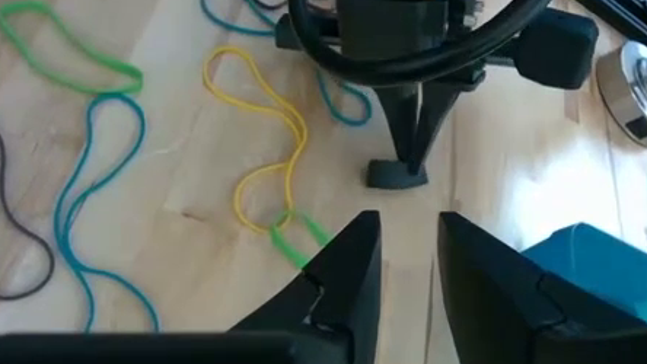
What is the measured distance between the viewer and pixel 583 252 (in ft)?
1.095

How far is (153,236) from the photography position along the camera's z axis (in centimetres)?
25.2

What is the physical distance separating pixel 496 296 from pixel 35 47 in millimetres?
269

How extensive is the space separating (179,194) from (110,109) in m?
0.058

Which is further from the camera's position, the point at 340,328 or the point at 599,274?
the point at 599,274

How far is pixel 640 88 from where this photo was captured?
0.487 metres

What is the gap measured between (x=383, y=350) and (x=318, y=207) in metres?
0.094

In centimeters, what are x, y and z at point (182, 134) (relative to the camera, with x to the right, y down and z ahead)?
(-7.8, -2.7, 27.6)

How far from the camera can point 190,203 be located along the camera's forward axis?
26.6 cm

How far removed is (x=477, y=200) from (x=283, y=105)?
0.167 metres

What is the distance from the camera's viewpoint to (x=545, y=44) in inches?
8.94

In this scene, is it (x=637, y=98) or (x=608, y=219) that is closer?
(x=608, y=219)

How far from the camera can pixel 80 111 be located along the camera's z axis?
10.11 inches

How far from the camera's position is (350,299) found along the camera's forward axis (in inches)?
2.62

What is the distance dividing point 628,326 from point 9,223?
0.808ft

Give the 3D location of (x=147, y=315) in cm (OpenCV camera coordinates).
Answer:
(-8.2, 6.3, 23.9)

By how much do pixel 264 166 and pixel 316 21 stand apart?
0.093 m

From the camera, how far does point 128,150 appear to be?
0.855 feet

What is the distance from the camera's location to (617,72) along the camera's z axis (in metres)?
0.496

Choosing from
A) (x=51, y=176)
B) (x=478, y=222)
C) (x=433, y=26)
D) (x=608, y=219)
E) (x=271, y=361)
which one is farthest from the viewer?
(x=608, y=219)

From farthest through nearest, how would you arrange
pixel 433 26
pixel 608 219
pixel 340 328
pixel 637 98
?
pixel 637 98 > pixel 608 219 > pixel 433 26 > pixel 340 328

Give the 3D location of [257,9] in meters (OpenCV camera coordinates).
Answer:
(-0.045, -0.120, 0.329)
